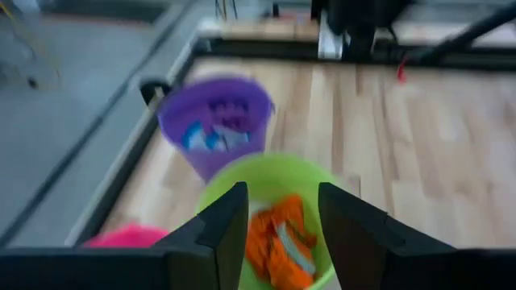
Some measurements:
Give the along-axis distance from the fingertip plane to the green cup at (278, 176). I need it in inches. 7.3 inches in the pointing direction.
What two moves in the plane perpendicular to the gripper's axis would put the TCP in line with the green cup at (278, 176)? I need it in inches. You'd move 0.4 inches to the right and 3.3 inches down.
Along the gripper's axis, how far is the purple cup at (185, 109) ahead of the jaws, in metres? 0.291 metres more.
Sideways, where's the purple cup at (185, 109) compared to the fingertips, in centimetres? 12.3 centimetres to the left.
